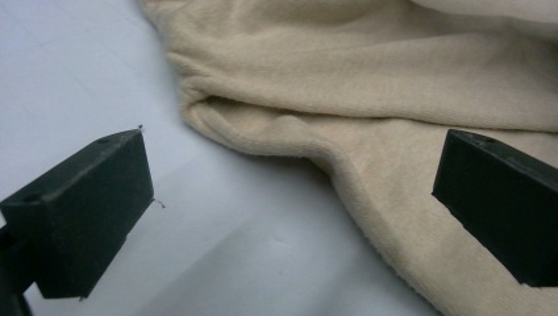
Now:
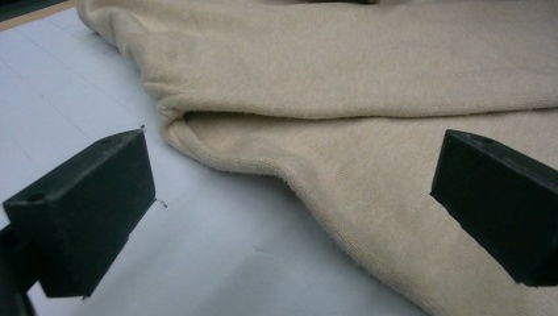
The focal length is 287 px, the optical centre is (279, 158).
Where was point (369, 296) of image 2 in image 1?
[390, 298]
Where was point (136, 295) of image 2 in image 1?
[155, 276]
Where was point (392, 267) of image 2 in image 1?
[415, 272]
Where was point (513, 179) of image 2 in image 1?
on the gripper
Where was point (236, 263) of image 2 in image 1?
[259, 253]
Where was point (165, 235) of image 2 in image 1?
[184, 216]
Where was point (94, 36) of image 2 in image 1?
out of view
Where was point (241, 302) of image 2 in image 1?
[265, 292]
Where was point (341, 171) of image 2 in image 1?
[366, 171]
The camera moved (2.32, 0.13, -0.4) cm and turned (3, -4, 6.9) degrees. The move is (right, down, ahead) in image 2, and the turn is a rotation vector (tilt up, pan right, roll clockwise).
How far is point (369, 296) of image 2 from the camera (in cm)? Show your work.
In image 1: (390, 298)
Lens distortion: small
Without the rotation = (390, 298) rotated by (-3, 4, -6.9) degrees = (435, 305)
Shift in x = 435 − 369 = 66 px
Pixels from centre = 435 − 279 = 156 px
Depth = (focal length × move right − pixels from centre × move ahead) ÷ shift = (287 × 2.32 − 156 × (-0.4)) ÷ 66 = (665.84 − (-62.4)) ÷ 66 = 728.24 ÷ 66 = 11.0 cm
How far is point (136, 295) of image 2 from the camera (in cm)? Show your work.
In image 1: (155, 276)
Lens distortion: small
Without the rotation = (155, 276) rotated by (-3, 4, -6.9) degrees = (191, 304)
Shift in x = 191 − 136 = 55 px
Pixels from centre = 191 − 279 = -88 px
Depth = (focal length × move right − pixels from centre × move ahead) ÷ shift = (287 × 2.32 − (-88) × (-0.4)) ÷ 55 = (665.84 − 35.2) ÷ 55 = 630.64 ÷ 55 = 11.5 cm
